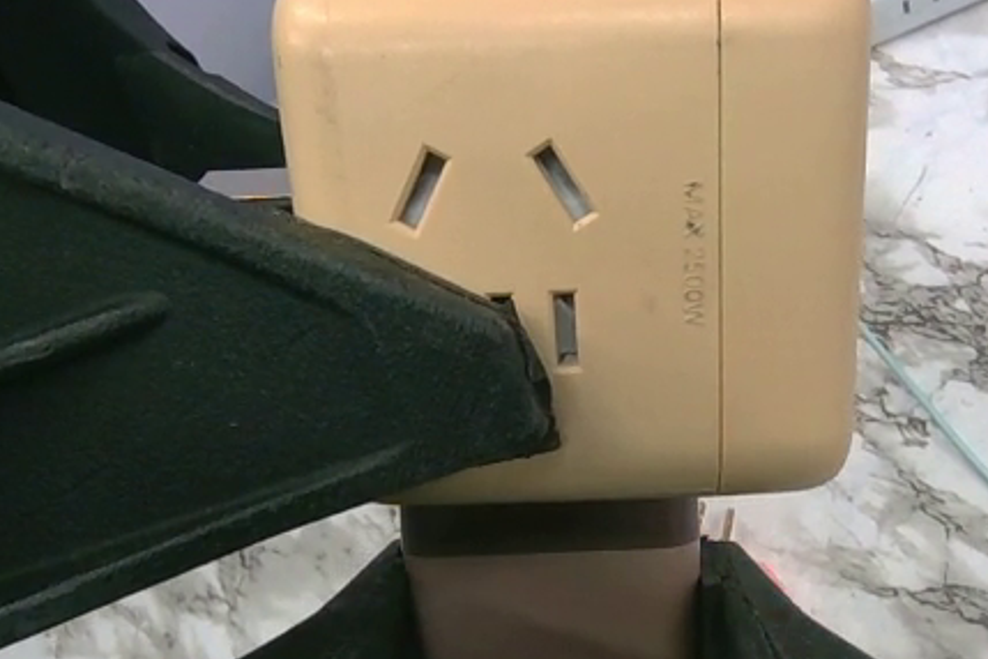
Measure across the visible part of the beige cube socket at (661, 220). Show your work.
True span ≈ 5.1 cm
Edge pixels: (349, 233), (860, 212)
Span in pixels = √((860 − 349)² + (233 − 212)²) = 511 px
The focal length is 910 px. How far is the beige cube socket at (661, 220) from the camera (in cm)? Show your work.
Distance from the camera = focal length × true span / span in pixels = 910 × 5.1 / 511 = 9.1 cm
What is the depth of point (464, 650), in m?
0.122
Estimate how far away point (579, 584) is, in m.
0.119
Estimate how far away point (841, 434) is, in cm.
9.8
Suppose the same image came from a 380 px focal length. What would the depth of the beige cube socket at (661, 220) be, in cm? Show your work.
Distance from the camera = focal length × true span / span in pixels = 380 × 5.1 / 511 = 3.8 cm
